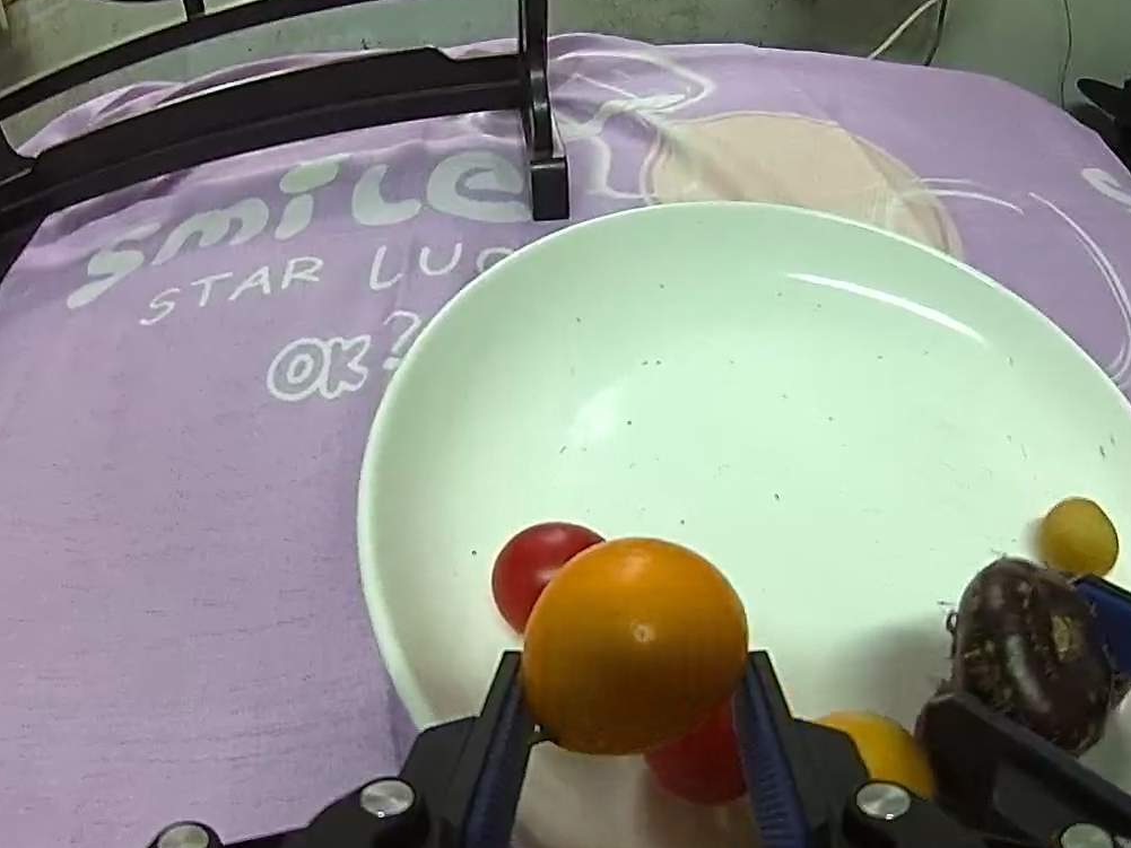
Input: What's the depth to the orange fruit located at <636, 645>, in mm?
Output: Around 102 mm.
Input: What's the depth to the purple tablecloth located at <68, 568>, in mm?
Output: Around 173 mm.
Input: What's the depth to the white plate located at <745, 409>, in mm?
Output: Around 227 mm.
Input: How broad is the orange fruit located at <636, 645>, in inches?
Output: Best guess: 1.4 in.
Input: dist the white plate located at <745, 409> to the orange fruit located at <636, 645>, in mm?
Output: Looks like 140 mm.
